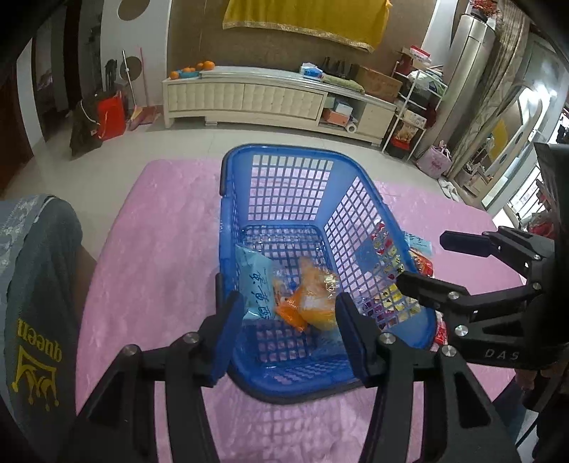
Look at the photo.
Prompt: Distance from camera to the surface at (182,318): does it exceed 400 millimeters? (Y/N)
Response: N

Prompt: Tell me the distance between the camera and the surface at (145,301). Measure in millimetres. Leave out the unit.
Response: 236

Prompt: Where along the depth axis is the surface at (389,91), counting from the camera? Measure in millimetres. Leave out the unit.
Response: 1247

